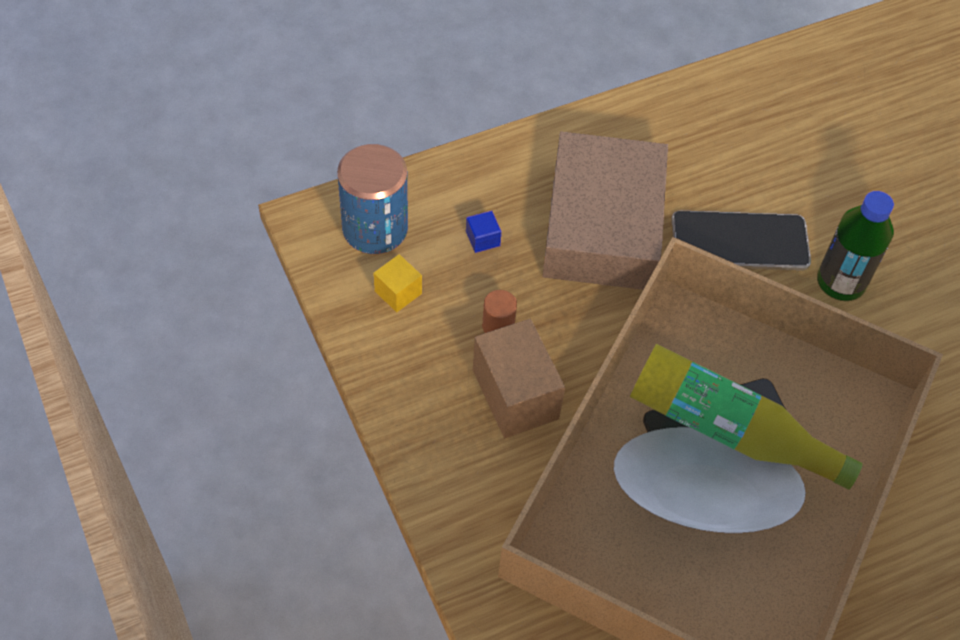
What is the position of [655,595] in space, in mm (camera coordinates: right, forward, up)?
(169, 1296, -266)

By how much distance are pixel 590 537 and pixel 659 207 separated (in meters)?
0.38

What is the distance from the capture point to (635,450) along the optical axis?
134.4 cm

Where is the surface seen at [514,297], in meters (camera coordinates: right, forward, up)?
(0.036, 1.419, 0.024)

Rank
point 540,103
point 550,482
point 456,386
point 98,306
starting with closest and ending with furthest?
point 550,482 < point 456,386 < point 98,306 < point 540,103

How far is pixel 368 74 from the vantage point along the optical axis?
285.8cm

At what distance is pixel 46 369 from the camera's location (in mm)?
1160

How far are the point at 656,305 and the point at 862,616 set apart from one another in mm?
391

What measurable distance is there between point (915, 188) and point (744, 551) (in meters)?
0.52

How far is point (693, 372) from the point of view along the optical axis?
132.2 centimetres

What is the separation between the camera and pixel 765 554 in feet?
4.34

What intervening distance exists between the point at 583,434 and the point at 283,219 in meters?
0.42

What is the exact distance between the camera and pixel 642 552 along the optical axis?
131.9 centimetres

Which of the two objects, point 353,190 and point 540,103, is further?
point 540,103

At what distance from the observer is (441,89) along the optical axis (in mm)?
2844

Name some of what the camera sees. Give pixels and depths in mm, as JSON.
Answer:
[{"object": "phone", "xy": [747, 237], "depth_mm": 1518}, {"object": "plate", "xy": [706, 482], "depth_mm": 1328}]

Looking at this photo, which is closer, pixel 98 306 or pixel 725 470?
pixel 725 470

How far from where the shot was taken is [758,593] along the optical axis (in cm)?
130.1
